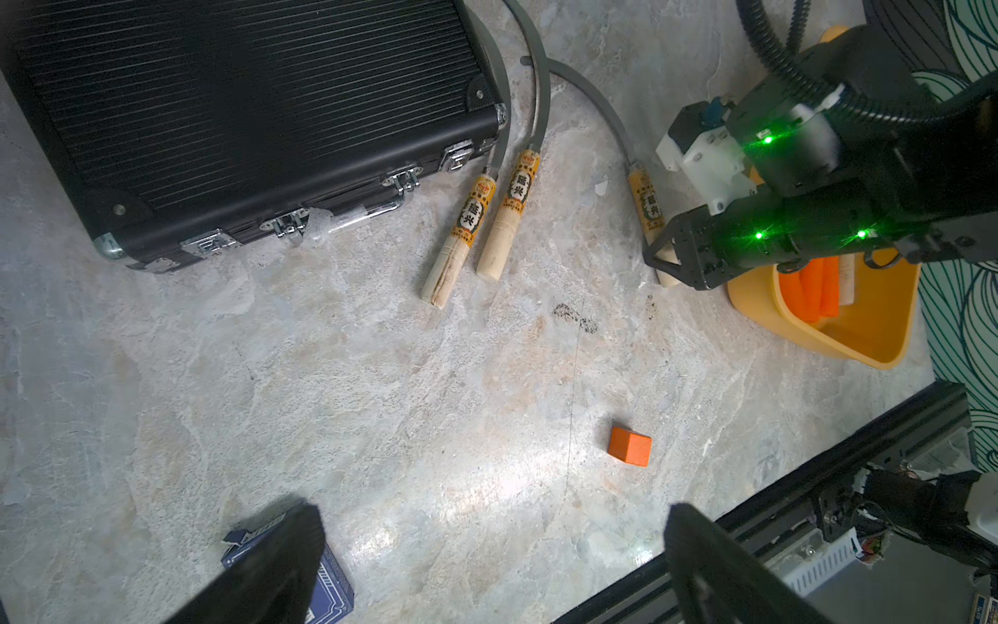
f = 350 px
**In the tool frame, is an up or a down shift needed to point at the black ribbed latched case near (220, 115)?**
up

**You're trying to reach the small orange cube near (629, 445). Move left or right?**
right

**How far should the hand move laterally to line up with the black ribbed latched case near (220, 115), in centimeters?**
18.1 centimeters left

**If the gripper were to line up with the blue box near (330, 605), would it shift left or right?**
left

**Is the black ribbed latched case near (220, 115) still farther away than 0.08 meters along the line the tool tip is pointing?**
yes

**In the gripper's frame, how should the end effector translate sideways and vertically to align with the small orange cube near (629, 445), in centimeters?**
14.2 centimeters right, 18.7 centimeters down

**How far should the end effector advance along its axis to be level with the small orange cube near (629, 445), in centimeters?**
20.6 centimeters

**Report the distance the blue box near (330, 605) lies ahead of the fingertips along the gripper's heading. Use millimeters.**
91 millimeters

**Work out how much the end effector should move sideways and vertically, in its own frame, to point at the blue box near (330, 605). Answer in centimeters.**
13.0 centimeters left, 23.2 centimeters down

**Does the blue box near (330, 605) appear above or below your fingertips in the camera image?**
below

